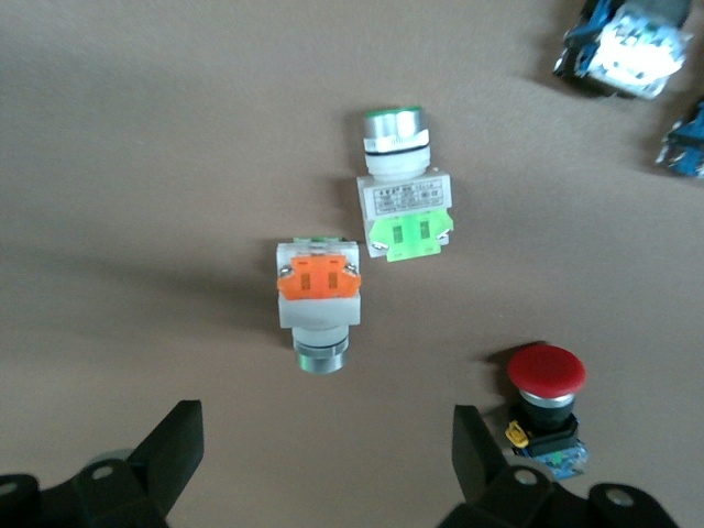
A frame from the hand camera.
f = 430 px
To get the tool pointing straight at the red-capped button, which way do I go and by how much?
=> To line the gripper up with the red-capped button, it should move 11.0 cm to the right and 0.3 cm up.
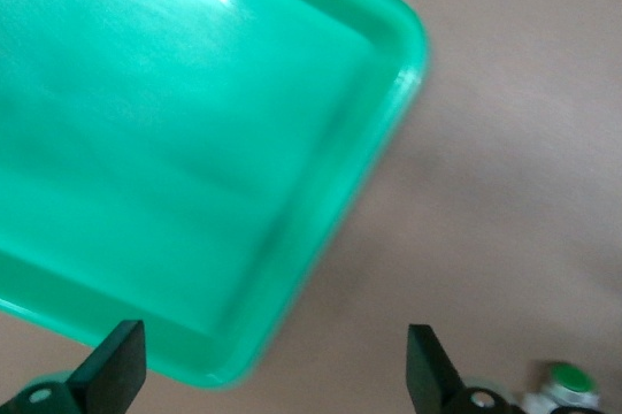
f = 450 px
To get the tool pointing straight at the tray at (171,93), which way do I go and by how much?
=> To line the gripper up with the tray, it should move 6.3 cm to the left and 10.3 cm up.
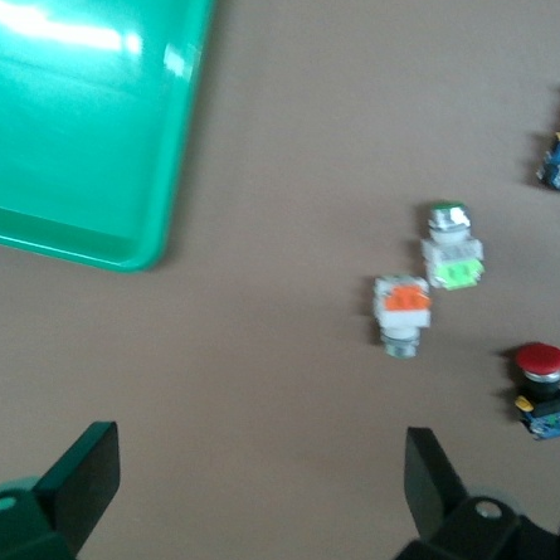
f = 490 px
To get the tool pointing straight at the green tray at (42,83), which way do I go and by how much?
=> To line the gripper up with the green tray, it should move 16.9 cm to the left and 17.9 cm up.
